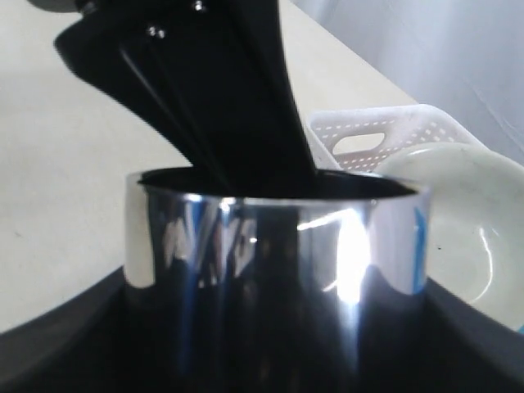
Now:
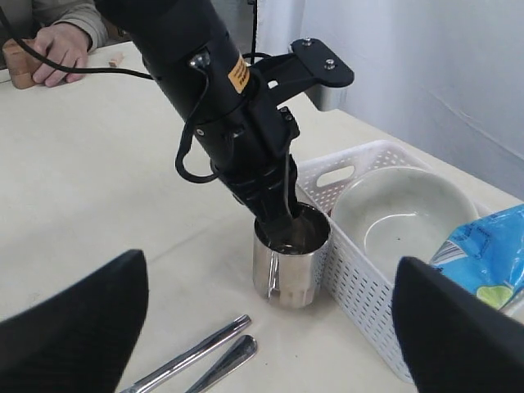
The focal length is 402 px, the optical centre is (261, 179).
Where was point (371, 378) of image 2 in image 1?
out of view
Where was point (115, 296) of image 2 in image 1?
on the gripper
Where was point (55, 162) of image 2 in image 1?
[14, 31]
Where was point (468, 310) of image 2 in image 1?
on the gripper
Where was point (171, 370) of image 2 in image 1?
hidden
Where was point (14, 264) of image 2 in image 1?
out of view
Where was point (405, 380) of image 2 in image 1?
out of view
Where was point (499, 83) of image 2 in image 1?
out of view
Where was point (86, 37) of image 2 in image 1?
out of view
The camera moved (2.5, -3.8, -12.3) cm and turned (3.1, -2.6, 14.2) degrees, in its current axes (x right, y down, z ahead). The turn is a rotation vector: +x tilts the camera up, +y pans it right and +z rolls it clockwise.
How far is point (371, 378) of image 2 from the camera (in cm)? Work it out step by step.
Same point in image 1: out of view, so can't triangulate
Estimated depth ≈ 34.4 cm
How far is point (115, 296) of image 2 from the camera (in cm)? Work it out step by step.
Same point in image 1: it moves with the camera, so can't triangulate
Estimated depth ≈ 9.7 cm
